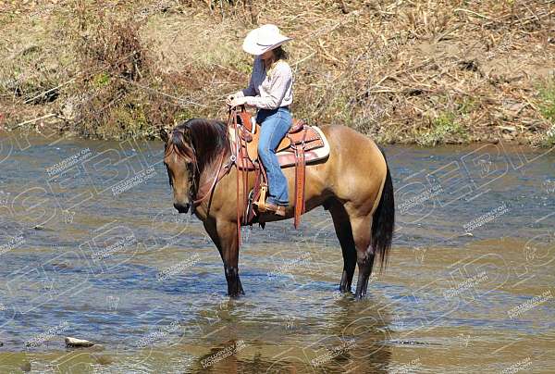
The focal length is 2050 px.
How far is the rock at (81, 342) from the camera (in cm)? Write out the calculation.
Edge pixels: (64, 341), (94, 344)
Physical span ≈ 22.1 cm
Apparent span = √((94 - 64)² + (344 - 341)²) = 30 px
Distance from the camera = focal length × physical span / apparent span = 2050 × 22.1 / 30 = 1510.2 cm
